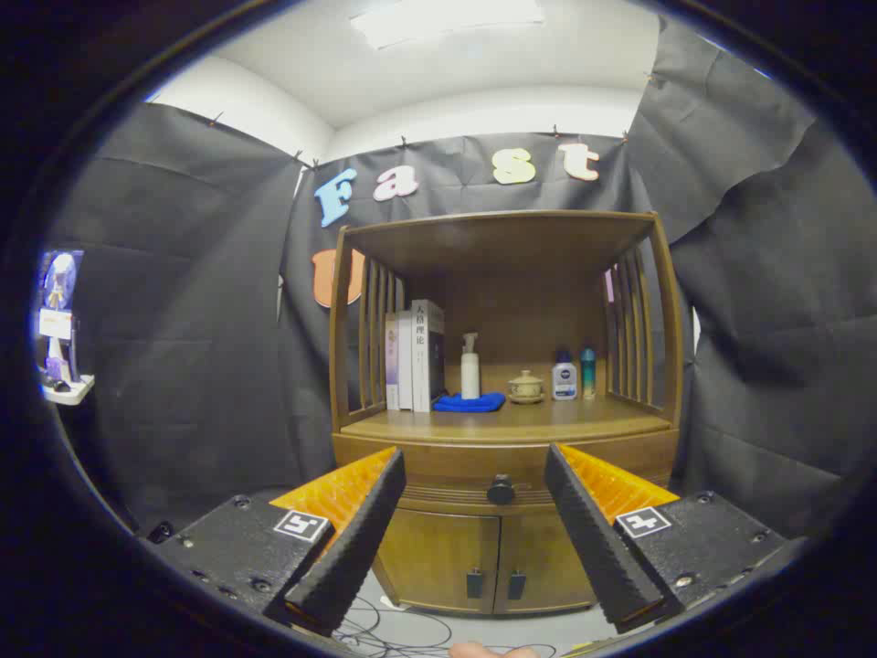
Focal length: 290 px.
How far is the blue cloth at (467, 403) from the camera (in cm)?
63.0
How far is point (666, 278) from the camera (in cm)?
39.7
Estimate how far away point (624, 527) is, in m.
0.06
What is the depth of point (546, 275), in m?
0.76
